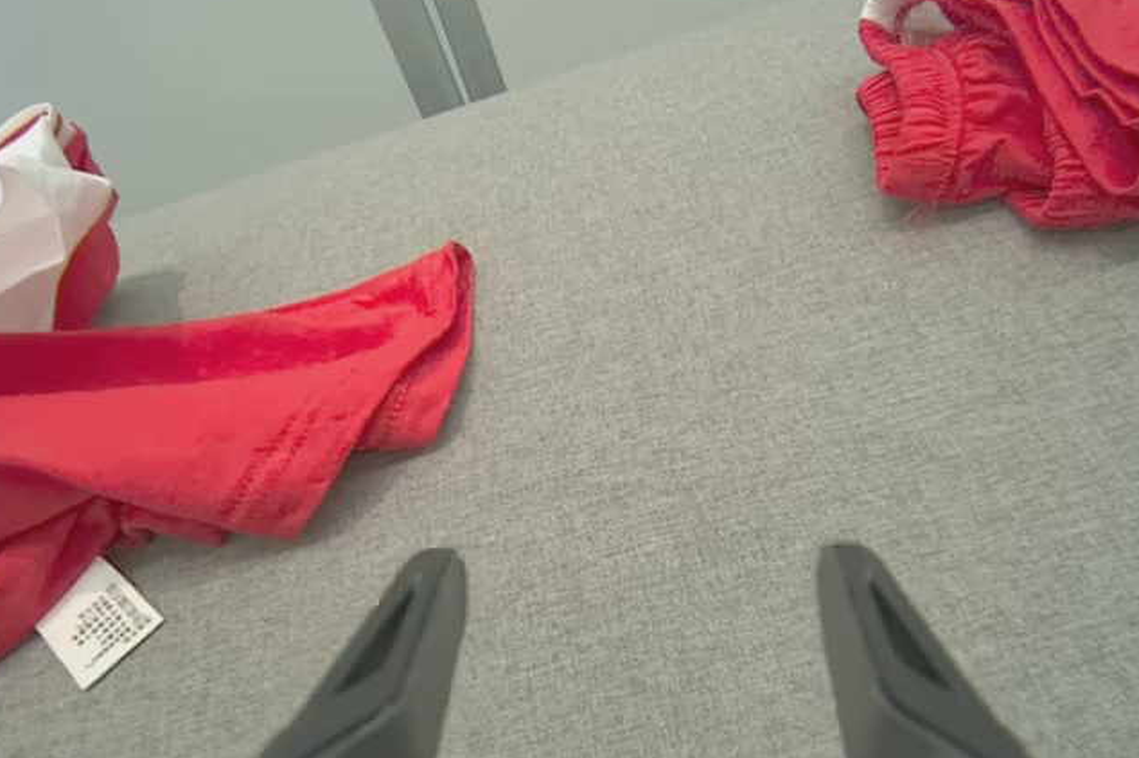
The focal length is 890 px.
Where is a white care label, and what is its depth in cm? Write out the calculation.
Pixel: (101, 615)
Edges: (58, 657), (132, 586)
Size in the image = sqrt((132 - 58)^2 + (657 - 586)^2) = 103 px
Physical size ≈ 2.6 cm
Distance = focal length * physical size / size in the image = 890 * 2.6 / 103 = 22.5 cm
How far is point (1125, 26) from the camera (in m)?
0.23
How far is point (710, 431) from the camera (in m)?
0.23
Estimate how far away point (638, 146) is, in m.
0.34
